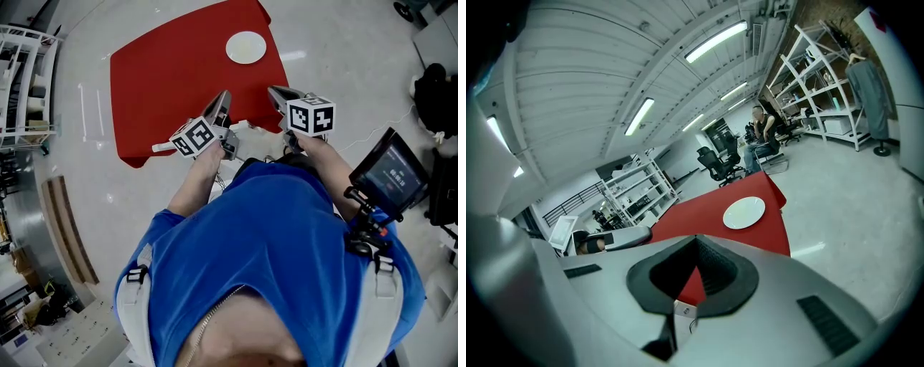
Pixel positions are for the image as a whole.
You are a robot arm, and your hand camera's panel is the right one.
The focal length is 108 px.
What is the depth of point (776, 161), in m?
1.906
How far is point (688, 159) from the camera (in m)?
4.462
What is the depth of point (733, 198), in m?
0.430
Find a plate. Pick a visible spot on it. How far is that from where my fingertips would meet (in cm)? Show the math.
Where the fingertips would meet: pixel (692, 235), depth ≈ 10.7 cm
Plate: pixel (745, 211), depth ≈ 30.4 cm
Forward = object depth - fingertip depth = 30.4 - 10.7 = 19.7 cm
Right of the fingertips ≈ 14.4 cm
Down from the fingertips ≈ 2.8 cm
Distance = √(forward² + right² + down²) = √(19.7² + 14.4² + 2.8²) = 24.6 cm
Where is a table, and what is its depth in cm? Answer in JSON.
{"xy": [702, 215], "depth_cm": 45.7}
